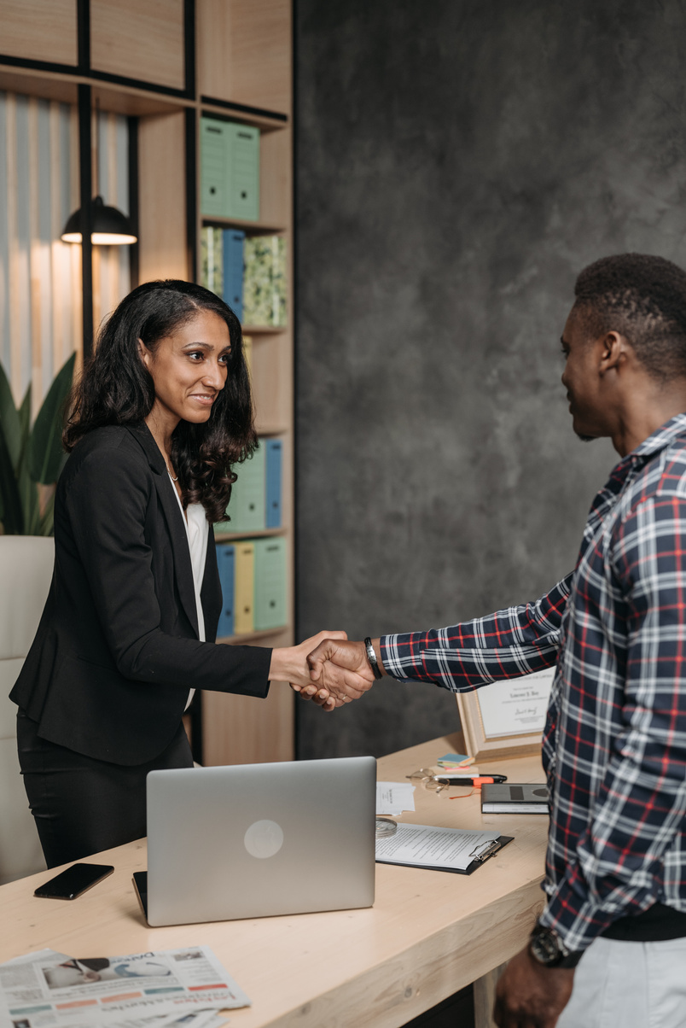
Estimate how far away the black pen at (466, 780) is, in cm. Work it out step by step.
Edges: (435, 780), (506, 780)
Physical size across the view ≈ 15.3 cm
Apparent size = 506 − 435 = 71 px
Focal length ≈ 970 px
Distance = focal length × physical size / apparent size = 970 × 15.3 / 71 = 209.0 cm
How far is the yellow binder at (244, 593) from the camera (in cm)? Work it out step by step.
Edges: (244, 541), (244, 634)
Physical size across the view ≈ 36.4 cm
Apparent size = 634 − 541 = 93 px
Distance = focal length × physical size / apparent size = 970 × 36.4 / 93 = 379.7 cm
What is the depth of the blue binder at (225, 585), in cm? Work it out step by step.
Edges: (225, 544), (226, 636)
Physical size across the view ≈ 35.4 cm
Apparent size = √((226 − 225)² + (636 − 544)²) = 92 px
Distance = focal length × physical size / apparent size = 970 × 35.4 / 92 = 373.2 cm
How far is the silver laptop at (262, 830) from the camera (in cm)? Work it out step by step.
Edges: (148, 849), (374, 833)
Physical size across the view ≈ 32.1 cm
Apparent size = √((374 − 148)² + (849 − 833)²) = 227 px
Distance = focal length × physical size / apparent size = 970 × 32.1 / 227 = 137.2 cm
